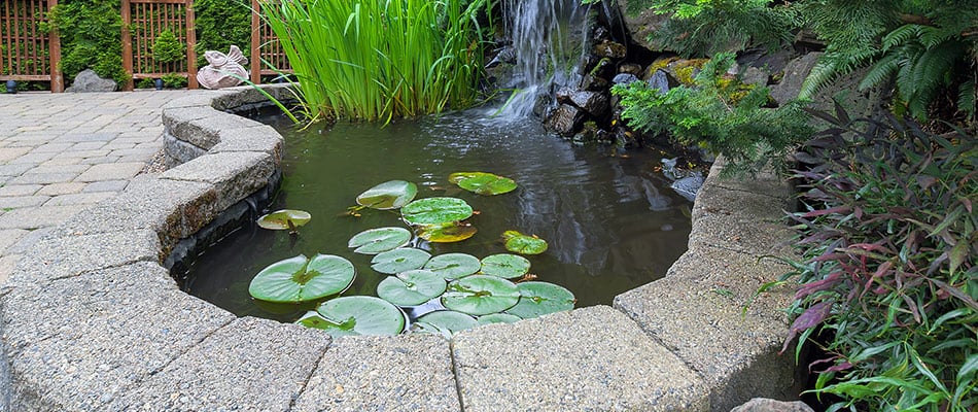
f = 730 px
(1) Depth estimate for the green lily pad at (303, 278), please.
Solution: 160.9 centimeters
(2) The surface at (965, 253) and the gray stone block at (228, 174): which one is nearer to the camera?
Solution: the surface at (965, 253)
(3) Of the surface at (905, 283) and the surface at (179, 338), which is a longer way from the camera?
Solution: the surface at (179, 338)
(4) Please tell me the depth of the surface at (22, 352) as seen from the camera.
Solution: 112.2 centimeters
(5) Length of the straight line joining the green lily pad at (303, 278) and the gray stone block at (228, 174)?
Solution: 44.6 centimeters
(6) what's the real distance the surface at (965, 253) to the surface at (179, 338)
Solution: 113.9 centimeters
